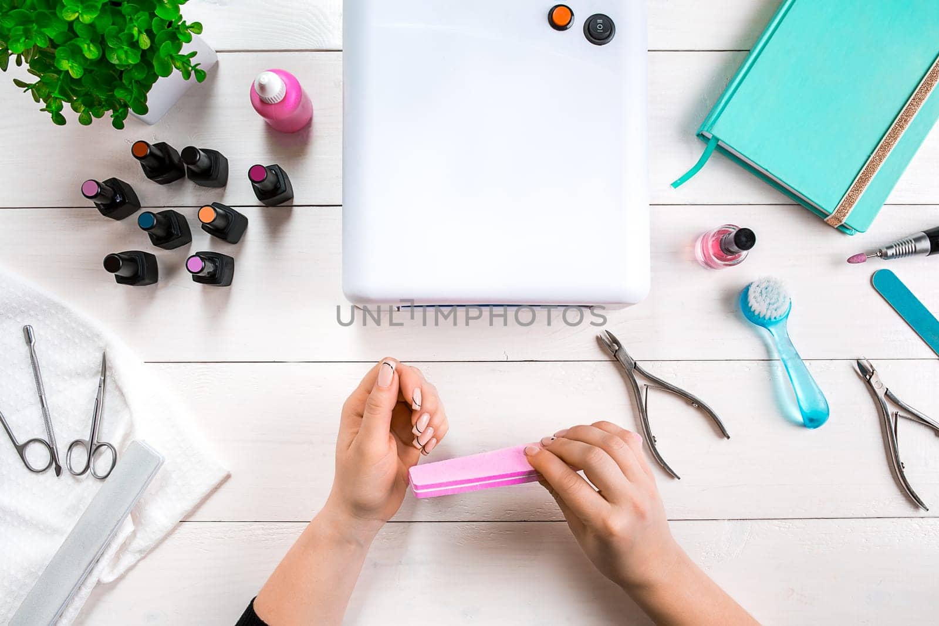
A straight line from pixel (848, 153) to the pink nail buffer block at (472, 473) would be 33.8 cm long.
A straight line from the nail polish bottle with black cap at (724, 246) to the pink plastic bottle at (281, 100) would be 31.0 cm long.
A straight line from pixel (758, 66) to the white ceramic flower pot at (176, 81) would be 40.9 cm long.
